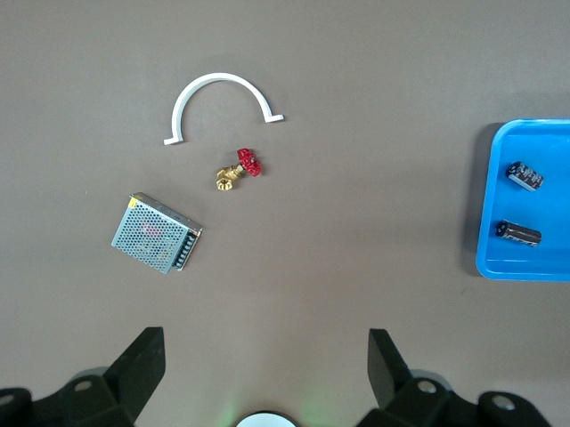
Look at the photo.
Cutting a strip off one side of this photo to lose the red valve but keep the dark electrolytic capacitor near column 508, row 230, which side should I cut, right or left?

left

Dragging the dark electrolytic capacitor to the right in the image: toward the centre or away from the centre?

away from the centre

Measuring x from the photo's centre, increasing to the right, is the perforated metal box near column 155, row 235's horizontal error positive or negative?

negative

